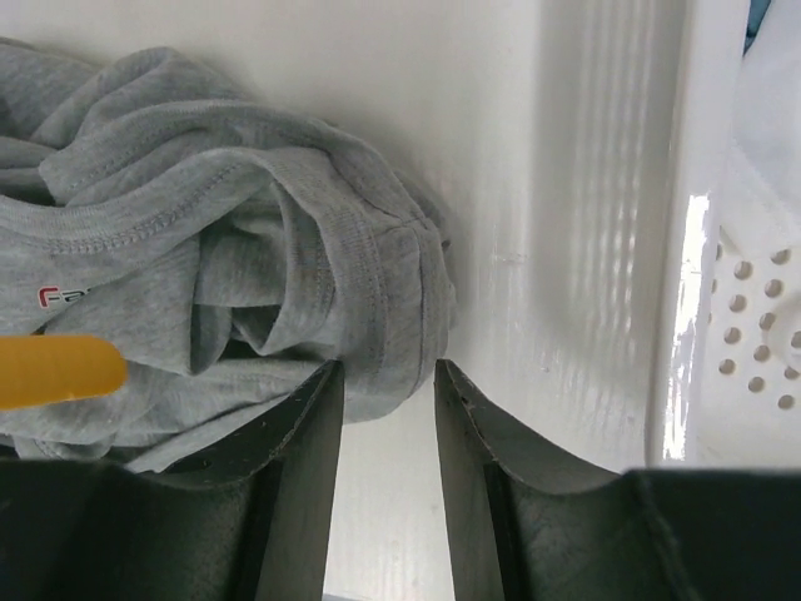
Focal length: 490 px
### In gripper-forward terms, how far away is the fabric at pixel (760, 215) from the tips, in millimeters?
~41 mm

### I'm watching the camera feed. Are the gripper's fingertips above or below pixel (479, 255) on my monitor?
below

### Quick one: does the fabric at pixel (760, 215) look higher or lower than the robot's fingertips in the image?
higher

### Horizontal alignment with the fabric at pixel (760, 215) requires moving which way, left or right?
right

